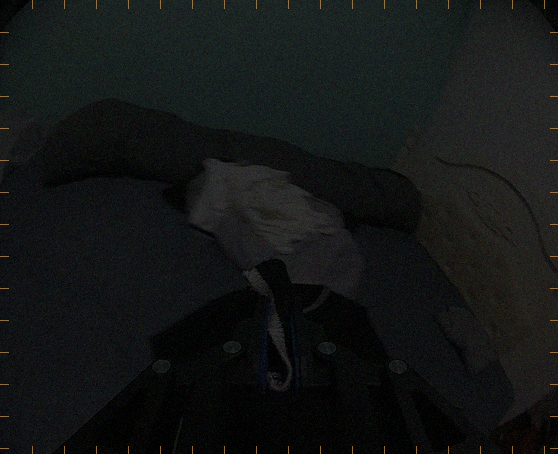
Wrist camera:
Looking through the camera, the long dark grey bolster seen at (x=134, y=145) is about sixty-one centimetres away.
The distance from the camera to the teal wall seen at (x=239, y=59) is eighty-two centimetres.
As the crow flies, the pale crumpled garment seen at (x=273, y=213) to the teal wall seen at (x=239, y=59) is seventy-four centimetres.
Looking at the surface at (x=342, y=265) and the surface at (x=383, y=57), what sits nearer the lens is the surface at (x=342, y=265).
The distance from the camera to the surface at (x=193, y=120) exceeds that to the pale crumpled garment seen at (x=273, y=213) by twenty-eight centimetres.
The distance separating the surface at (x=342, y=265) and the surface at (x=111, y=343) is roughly sixty centimetres.
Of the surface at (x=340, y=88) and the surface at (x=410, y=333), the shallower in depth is the surface at (x=410, y=333).
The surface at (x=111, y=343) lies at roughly twenty-nine centimetres from the camera.
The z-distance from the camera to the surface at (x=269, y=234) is sixty-two centimetres.
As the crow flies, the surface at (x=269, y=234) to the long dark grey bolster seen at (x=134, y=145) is fifty-three centimetres.
